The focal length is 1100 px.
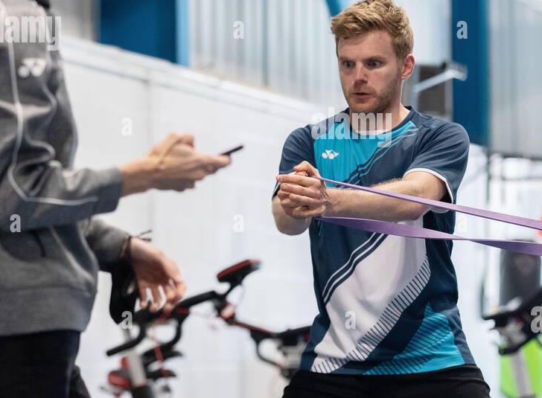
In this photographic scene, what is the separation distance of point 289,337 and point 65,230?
3.99 meters

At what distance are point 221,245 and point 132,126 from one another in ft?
3.03

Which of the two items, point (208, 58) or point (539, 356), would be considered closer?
point (208, 58)

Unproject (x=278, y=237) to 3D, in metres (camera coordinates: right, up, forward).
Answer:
(0.04, -0.23, 6.62)

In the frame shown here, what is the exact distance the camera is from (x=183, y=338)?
5.83m

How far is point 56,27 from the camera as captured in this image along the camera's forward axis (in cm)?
304

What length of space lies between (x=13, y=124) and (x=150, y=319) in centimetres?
346

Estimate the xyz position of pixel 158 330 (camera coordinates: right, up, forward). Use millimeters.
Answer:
(-590, -697, 5894)

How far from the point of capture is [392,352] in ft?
7.21

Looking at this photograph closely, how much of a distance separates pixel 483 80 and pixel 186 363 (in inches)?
206

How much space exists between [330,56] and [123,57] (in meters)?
3.41

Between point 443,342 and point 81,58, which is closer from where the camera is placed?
point 443,342

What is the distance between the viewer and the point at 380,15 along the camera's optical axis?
2.30 meters

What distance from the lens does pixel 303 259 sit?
6.95 metres

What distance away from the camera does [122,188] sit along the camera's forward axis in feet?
5.83

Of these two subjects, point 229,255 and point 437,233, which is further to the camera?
point 229,255

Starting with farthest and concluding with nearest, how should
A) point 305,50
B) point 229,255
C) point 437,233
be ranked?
point 305,50 → point 229,255 → point 437,233

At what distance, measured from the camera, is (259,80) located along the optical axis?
25.2 feet

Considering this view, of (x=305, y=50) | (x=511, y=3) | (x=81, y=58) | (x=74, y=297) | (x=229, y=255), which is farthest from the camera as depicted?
(x=511, y=3)

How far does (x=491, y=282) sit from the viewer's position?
29.2 ft

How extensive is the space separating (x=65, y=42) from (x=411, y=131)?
10.1 feet

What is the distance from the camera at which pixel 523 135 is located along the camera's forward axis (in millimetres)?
10044

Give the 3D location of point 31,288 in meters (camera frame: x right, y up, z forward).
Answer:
(-0.37, -0.14, 1.73)
